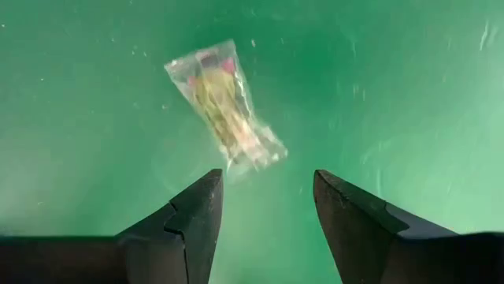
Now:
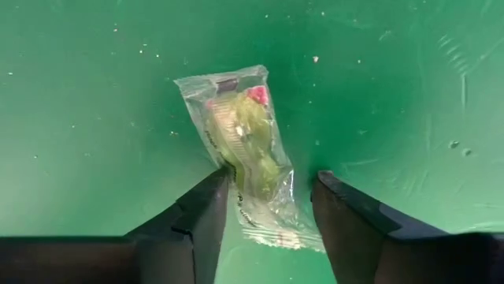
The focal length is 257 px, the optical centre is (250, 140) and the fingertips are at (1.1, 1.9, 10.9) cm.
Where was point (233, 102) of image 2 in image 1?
[213, 78]
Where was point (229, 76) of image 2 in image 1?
[208, 52]
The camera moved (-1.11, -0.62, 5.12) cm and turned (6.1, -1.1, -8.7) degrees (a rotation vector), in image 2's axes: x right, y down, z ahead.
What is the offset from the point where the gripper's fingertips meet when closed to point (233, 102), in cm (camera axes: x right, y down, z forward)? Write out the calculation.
Same point in image 1: (213, 78)
Lens distortion: small
Corrected for the turn = (213, 78) rotated by (-6.1, 1.1, 8.7) degrees = (226, 102)
Shift in x = 226 - 233 = -7 px, too small to triangulate
Estimated depth ≈ 9.5 cm
Right of the camera = (x - centre x) × depth / focal length = (233 - 250) × 9.5 / 257 = -0.6 cm
Down from the camera = (y - centre y) × depth / focal length = (102 - 140) × 9.5 / 257 = -1.4 cm
From the fingertips = (right, down, depth) - fingertips = (-0.6, -1.4, 9.5) - (1.1, 1.9, 10.9) = (-1.7, -3.3, -1.4) cm
Between the fingers? no
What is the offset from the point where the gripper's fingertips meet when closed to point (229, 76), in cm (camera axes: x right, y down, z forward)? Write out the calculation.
Same point in image 1: (208, 52)
Lens distortion: small
Corrected for the turn = (208, 52) rotated by (-6.1, 1.1, 8.7) degrees = (226, 77)
Shift in x = 226 - 229 = -3 px, too small to triangulate
Estimated depth ≈ 9.3 cm
Right of the camera = (x - centre x) × depth / focal length = (229 - 250) × 9.3 / 257 = -0.8 cm
Down from the camera = (y - centre y) × depth / focal length = (76 - 140) × 9.3 / 257 = -2.3 cm
From the fingertips = (right, down, depth) - fingertips = (-0.8, -2.3, 9.3) - (1.1, 1.9, 10.9) = (-1.9, -4.2, -1.6) cm
Between the fingers? no
